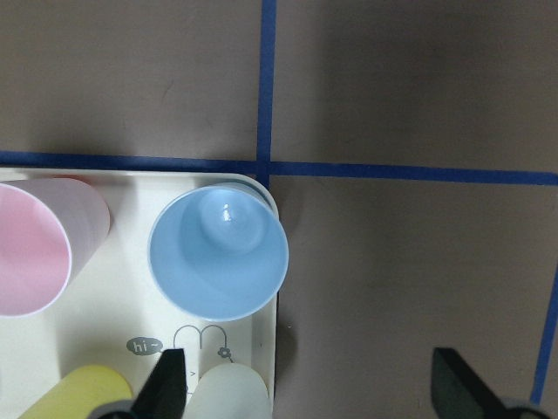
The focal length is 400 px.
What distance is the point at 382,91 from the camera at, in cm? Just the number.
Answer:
28.6
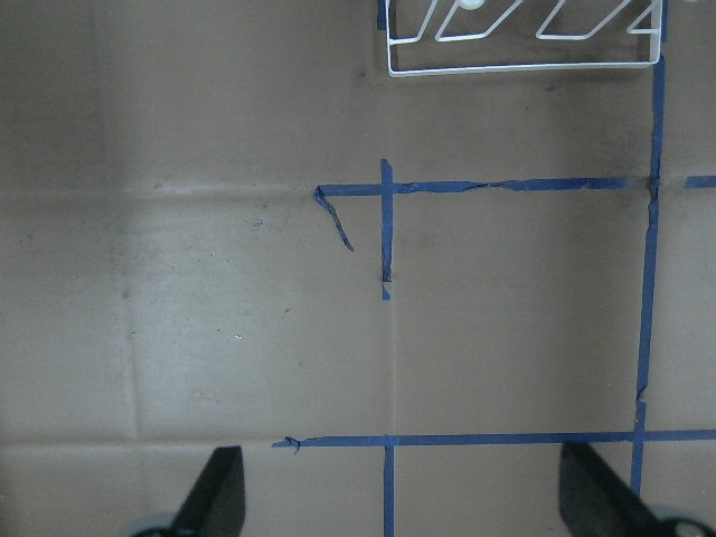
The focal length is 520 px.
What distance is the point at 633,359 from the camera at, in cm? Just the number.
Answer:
49.0
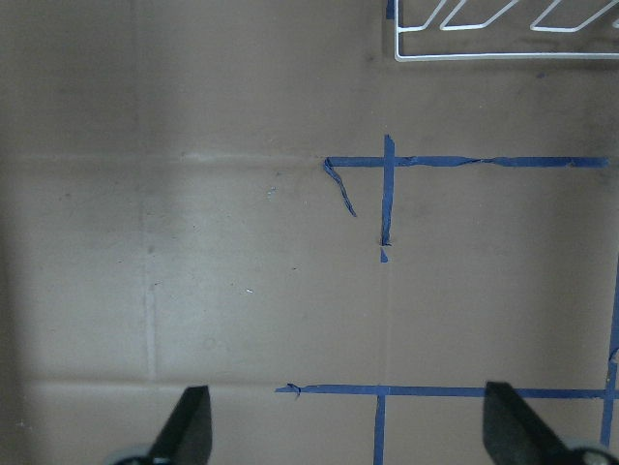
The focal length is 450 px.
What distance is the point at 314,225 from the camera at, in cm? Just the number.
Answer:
46.2
